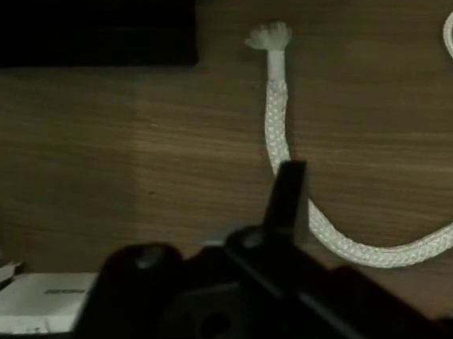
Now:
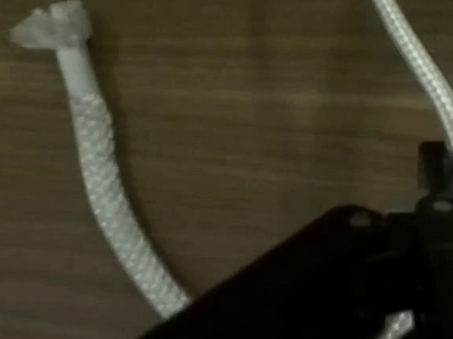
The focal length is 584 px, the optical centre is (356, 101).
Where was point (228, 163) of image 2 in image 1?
[401, 207]
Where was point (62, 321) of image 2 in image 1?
hidden
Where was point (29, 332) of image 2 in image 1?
hidden
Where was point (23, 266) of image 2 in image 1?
hidden
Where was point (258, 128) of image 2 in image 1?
[420, 187]
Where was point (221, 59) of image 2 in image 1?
[401, 146]
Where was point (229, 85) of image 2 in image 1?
[405, 161]
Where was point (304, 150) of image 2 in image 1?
[448, 201]
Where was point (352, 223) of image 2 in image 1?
on the gripper
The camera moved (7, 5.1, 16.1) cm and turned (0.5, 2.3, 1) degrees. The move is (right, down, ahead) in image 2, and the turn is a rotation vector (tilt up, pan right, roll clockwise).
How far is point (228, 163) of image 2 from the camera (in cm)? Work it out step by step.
Same point in image 1: (401, 207)
Lens distortion: small
Without the rotation = (401, 207) rotated by (-0.5, -2.3, -1) degrees = (379, 211)
Disparity in x = 379 - 228 = 151 px
Pixels from centre = 379 - 356 = 23 px
Depth = (focal length · move right - pixels from centre · move ahead) / disparity = (584 · 7 - 23 · 16.1) / 151 = (4088 - 370.3) / 151 = 3717.7 / 151 = 24.6 cm
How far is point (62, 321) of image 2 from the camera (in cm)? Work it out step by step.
Same point in image 1: hidden, so can't triangulate
Depth ≈ 27.0 cm
